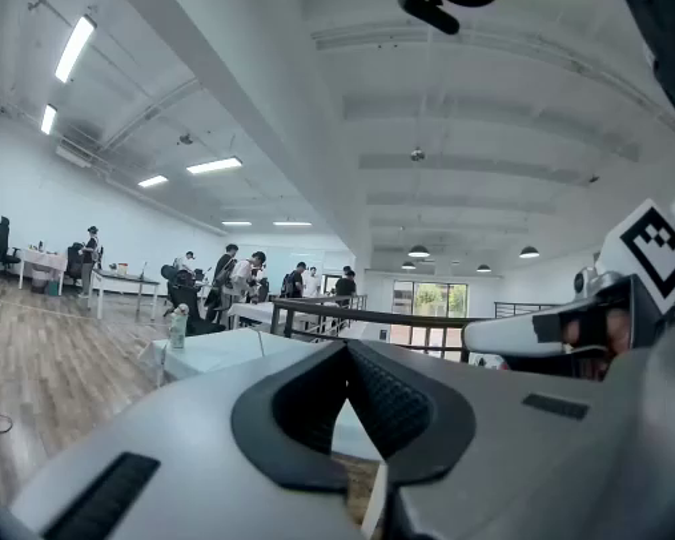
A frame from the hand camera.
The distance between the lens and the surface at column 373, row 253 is 22.4 feet.
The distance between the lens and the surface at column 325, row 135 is 6.4 feet.
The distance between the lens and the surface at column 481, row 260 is 19.2 feet.
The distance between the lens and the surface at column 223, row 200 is 18.6 feet.
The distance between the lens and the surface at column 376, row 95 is 6.4 feet.
